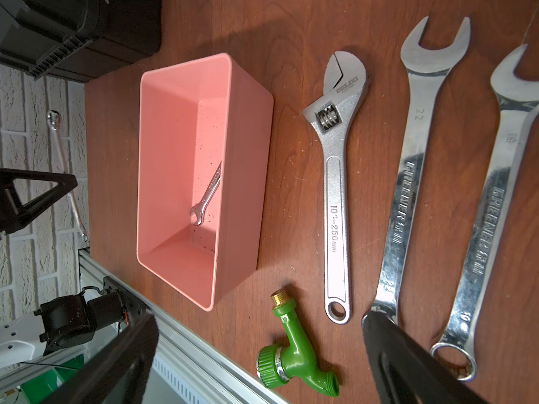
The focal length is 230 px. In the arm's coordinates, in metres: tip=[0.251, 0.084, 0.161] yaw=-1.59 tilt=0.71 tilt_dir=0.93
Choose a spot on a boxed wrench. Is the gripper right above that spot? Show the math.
Boxed wrench: pixel (206, 195)
Where the gripper would land: (355, 246)
Offset right in the image: about -0.213 m
Offset up in the image: about 0.038 m
Image right, in the arm's axes = (cos(yaw), sin(yaw)) = (cos(-1.59), sin(-1.59)) = (-0.019, -1.000)
Image up, in the arm's axes = (-sin(yaw), cos(yaw)) = (1.000, -0.019)
Move = offset right * image right + offset up * image up = -0.213 * (-0.019, -1.000) + 0.038 * (1.000, -0.019) = (0.042, 0.212) m
Target = tip + move = (0.251, 0.084) + (0.042, 0.212) = (0.293, 0.296) m
Length of the move = sqrt(0.042^2 + 0.212^2) = 0.216 m
Lined up (within 0.02 m)? 0.216 >= 0.02, so no
